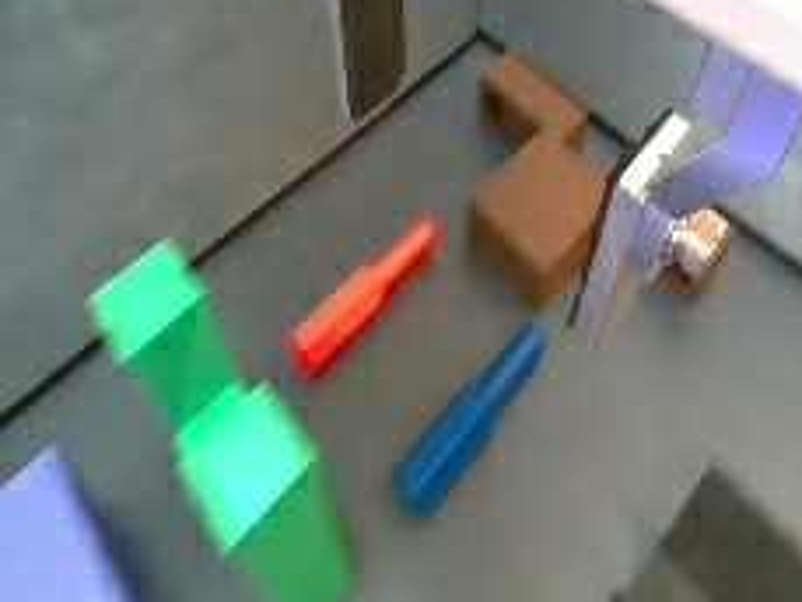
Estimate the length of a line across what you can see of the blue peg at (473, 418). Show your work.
Real span: about 2.1 cm
Edge pixels: (453, 402), (488, 430)
Span in pixels = sqrt((488 - 453)^2 + (430 - 402)^2) = 45 px
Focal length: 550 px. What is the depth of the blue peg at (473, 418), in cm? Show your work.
Depth = focal length * real span / span in pixels = 550 * 2.1 / 45 = 25.7 cm
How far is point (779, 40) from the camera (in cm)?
6.3
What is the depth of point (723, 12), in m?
0.07
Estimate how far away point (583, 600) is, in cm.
25.0
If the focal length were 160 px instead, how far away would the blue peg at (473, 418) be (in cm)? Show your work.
Depth = focal length * real span / span in pixels = 160 * 2.1 / 45 = 7.5 cm
